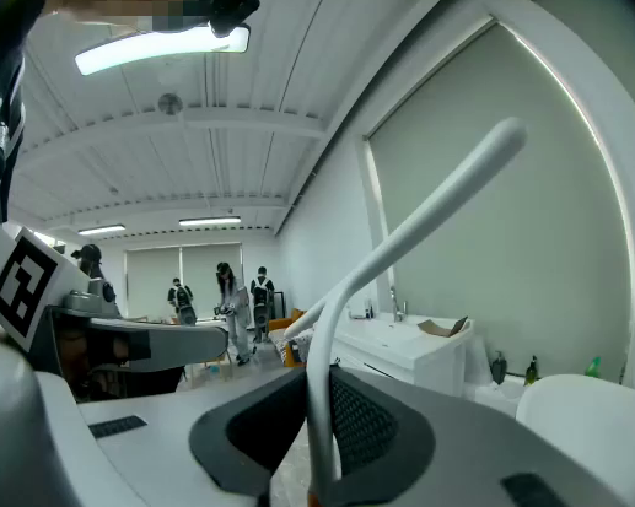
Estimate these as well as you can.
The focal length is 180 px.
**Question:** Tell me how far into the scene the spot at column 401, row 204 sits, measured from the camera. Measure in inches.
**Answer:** 57.5in

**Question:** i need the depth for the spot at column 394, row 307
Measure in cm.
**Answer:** 117.6cm

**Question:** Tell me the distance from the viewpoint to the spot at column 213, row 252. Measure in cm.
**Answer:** 453.0cm

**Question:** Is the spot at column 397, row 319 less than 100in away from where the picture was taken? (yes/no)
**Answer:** Yes

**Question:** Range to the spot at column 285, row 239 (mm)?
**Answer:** 4445mm

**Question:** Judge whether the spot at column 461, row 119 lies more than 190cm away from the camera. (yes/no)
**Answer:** No

